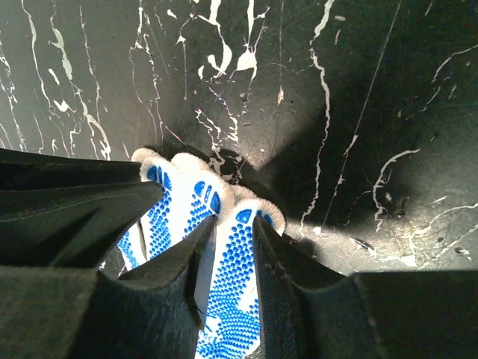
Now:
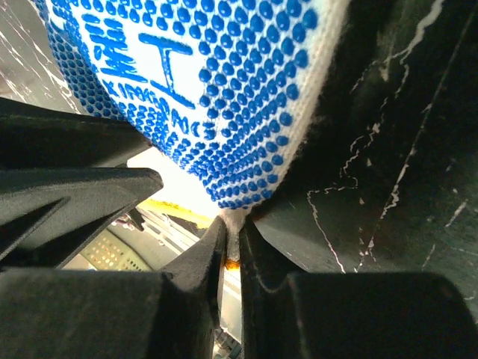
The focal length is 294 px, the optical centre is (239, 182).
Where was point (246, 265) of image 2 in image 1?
on the gripper
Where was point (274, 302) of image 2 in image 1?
on the gripper
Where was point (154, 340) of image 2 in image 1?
on the gripper
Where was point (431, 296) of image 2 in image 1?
on the gripper
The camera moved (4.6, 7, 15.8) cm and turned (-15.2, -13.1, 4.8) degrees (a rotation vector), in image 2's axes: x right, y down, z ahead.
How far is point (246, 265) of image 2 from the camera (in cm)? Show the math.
Match in image 1: it moves with the camera, so can't triangulate
Estimated depth: about 8.6 cm
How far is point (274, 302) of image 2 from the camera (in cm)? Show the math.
Match in image 1: it moves with the camera, so can't triangulate
Estimated depth: about 4.0 cm
